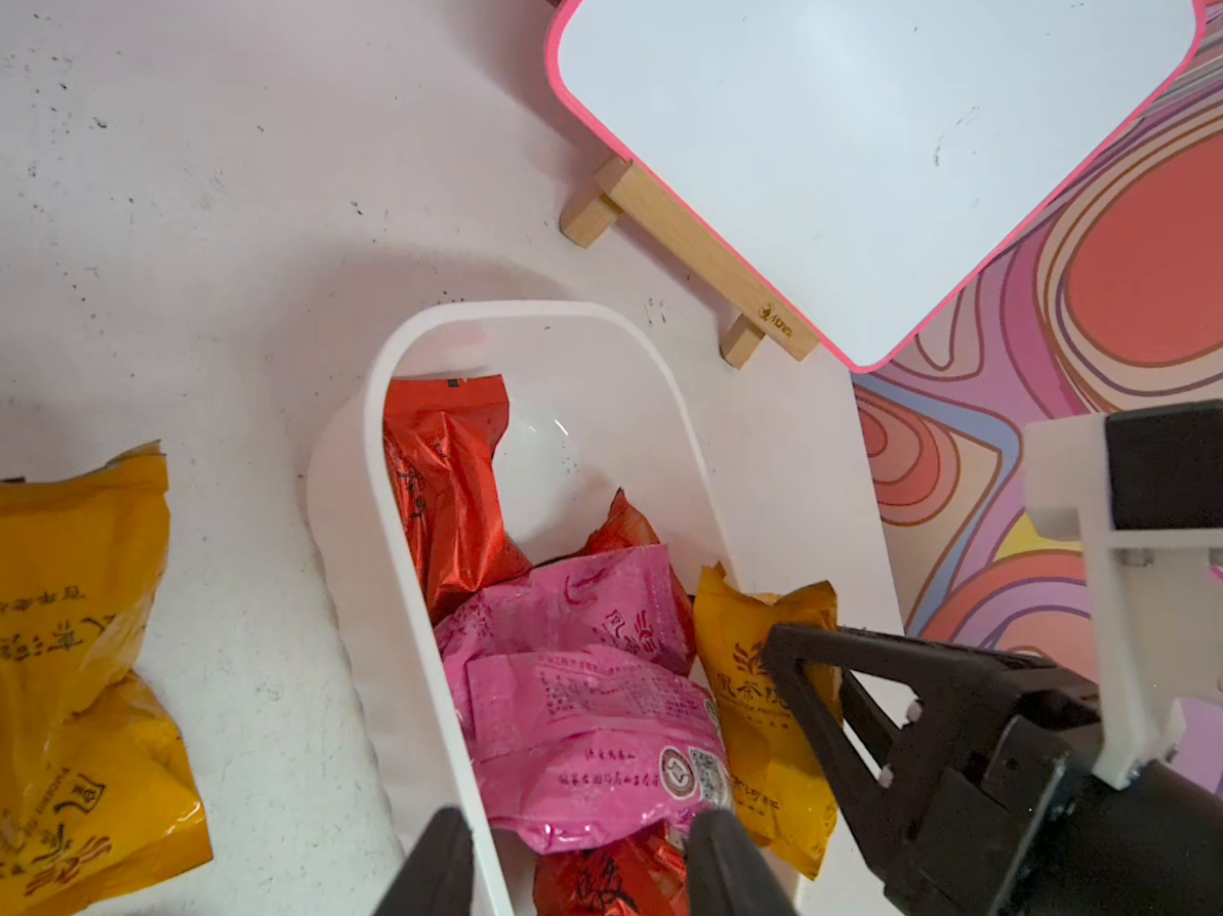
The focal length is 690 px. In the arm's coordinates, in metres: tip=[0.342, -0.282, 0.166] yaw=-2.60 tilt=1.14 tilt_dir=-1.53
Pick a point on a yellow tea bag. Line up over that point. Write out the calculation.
Yellow tea bag: at (52, 813)
Going straight down, the gripper lands at: (220, 833)
Error right in the picture ≈ -0.040 m
Error up in the picture ≈ 0.004 m
Picture right, in the arm's axes = (cos(yaw), sin(yaw)) = (cos(-2.60), sin(-2.60)) = (-0.857, -0.516)
Picture up, in the arm's axes = (-sin(yaw), cos(yaw)) = (0.516, -0.857)
Move = error right × picture right + error up × picture up = -0.040 × (-0.857, -0.516) + 0.004 × (0.516, -0.857) = (0.036, 0.017) m
Target = tip + move = (0.342, -0.282) + (0.036, 0.017) = (0.378, -0.265) m
Distance to move = √(0.036² + 0.017²) = 0.040 m
Already lined up (within 0.02 m)? 0.040 ≥ 0.02, so no
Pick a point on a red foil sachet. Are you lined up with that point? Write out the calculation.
Red foil sachet: at (442, 415)
Going straight down, the gripper lands at: (220, 833)
Error right in the picture ≈ 0.045 m
Error up in the picture ≈ 0.125 m
Picture right, in the arm's axes = (cos(yaw), sin(yaw)) = (cos(-2.60), sin(-2.60)) = (-0.857, -0.516)
Picture up, in the arm's axes = (-sin(yaw), cos(yaw)) = (0.516, -0.857)
Move = error right × picture right + error up × picture up = 0.045 × (-0.857, -0.516) + 0.125 × (0.516, -0.857) = (0.026, -0.130) m
Target = tip + move = (0.342, -0.282) + (0.026, -0.130) = (0.368, -0.412) m
Distance to move = √(0.026² + (-0.130)²) = 0.133 m
Lined up (within 0.02 m)? 0.133 ≥ 0.02, so no
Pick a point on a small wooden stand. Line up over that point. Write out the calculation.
Small wooden stand: at (633, 194)
Going straight down, the gripper lands at: (220, 833)
Error right in the picture ≈ 0.127 m
Error up in the picture ≈ 0.268 m
Picture right, in the arm's axes = (cos(yaw), sin(yaw)) = (cos(-2.60), sin(-2.60)) = (-0.857, -0.516)
Picture up, in the arm's axes = (-sin(yaw), cos(yaw)) = (0.516, -0.857)
Move = error right × picture right + error up × picture up = 0.127 × (-0.857, -0.516) + 0.268 × (0.516, -0.857) = (0.029, -0.295) m
Target = tip + move = (0.342, -0.282) + (0.029, -0.295) = (0.371, -0.577) m
Distance to move = √(0.029² + (-0.295)²) = 0.296 m
Already lined up (within 0.02 m)? 0.296 ≥ 0.02, so no
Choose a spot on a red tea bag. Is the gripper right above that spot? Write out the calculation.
Red tea bag: at (625, 531)
Going straight down, the gripper lands at: (220, 833)
Error right in the picture ≈ 0.142 m
Error up in the picture ≈ 0.108 m
Picture right, in the arm's axes = (cos(yaw), sin(yaw)) = (cos(-2.60), sin(-2.60)) = (-0.857, -0.516)
Picture up, in the arm's axes = (-sin(yaw), cos(yaw)) = (0.516, -0.857)
Move = error right × picture right + error up × picture up = 0.142 × (-0.857, -0.516) + 0.108 × (0.516, -0.857) = (-0.066, -0.166) m
Target = tip + move = (0.342, -0.282) + (-0.066, -0.166) = (0.276, -0.448) m
Distance to move = √((-0.066)² + (-0.166)²) = 0.179 m
Lined up (within 0.02 m)? 0.179 ≥ 0.02, so no
